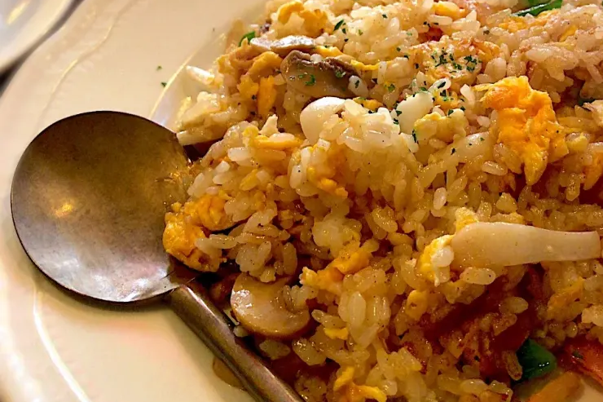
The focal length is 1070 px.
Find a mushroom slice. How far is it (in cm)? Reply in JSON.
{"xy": [520, 245], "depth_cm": 32.0}
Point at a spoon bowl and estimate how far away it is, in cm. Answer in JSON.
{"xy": [100, 204], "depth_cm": 33.7}
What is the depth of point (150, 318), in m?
0.317
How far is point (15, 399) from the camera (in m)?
0.286
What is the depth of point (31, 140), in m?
0.343
